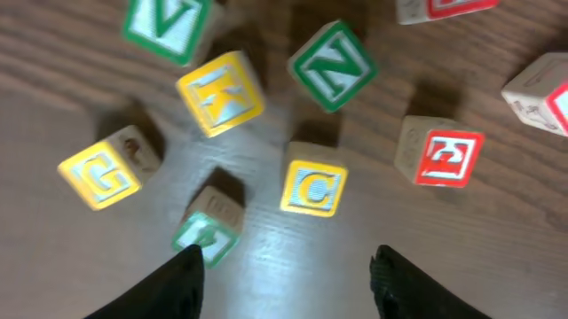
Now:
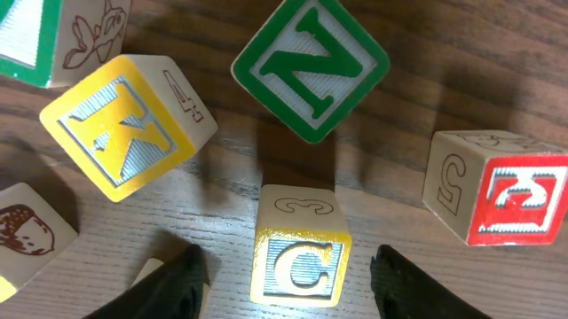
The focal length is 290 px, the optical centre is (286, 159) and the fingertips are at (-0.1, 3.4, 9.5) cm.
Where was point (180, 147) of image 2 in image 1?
[255, 107]
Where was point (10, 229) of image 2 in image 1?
[131, 152]
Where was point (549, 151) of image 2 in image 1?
[466, 130]
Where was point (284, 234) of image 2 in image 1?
[306, 166]
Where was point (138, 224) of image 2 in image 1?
[203, 161]
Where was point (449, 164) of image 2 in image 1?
[410, 135]
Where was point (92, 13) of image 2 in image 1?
[210, 24]
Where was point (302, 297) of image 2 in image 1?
[312, 209]
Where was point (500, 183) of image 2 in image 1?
[435, 147]
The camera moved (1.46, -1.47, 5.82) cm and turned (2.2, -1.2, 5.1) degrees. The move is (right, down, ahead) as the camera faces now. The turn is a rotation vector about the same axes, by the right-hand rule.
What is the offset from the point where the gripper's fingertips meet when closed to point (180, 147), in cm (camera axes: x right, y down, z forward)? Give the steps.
Match in image 1: (255, 107)
Lens distortion: small
Without the rotation = (255, 107) rotated by (-2.2, 1.2, -5.1) degrees = (257, 121)
Disparity in x = 257 - 180 = 77 px
Pixels from centre = 257 - 286 = -29 px
Depth = (focal length * move right - pixels from centre * move ahead) / disparity = (290 * 1.46 - (-29) * 5.82) / 77 = (423.4 - (-168.78)) / 77 = 592.18 / 77 = 7.7 cm
Right of the camera = (x - centre x) * depth / focal length = (180 - 286) * 7.7 / 290 = -2.8 cm
Down from the camera = (y - centre y) * depth / focal length = (147 - 159) * 7.7 / 290 = -0.3 cm
Offset = (right, down, depth) - fingertips = (-2.8, -0.3, 7.7) - (-0.1, 3.4, 9.5) = (-2.7, -3.7, -1.8) cm
Between the fingers? no
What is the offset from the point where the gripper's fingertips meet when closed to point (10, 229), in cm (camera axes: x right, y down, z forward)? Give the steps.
Match in image 1: (131, 152)
Lens distortion: small
Without the rotation = (131, 152) rotated by (-2.2, 1.2, -5.1) degrees = (139, 177)
Disparity in x = 139 - 10 = 129 px
Pixels from centre = 139 - 286 = -147 px
Depth = (focal length * move right - pixels from centre * move ahead) / disparity = (290 * 1.46 - (-147) * 5.82) / 129 = (423.4 - (-855.54)) / 129 = 1278.94 / 129 = 9.9 cm
Right of the camera ~ -9.6 cm
Down from the camera ~ 2.4 cm
Offset = (right, down, depth) - fingertips = (-9.6, 2.4, 9.9) - (-0.1, 3.4, 9.5) = (-9.5, -1.0, 0.4) cm
Between the fingers? no
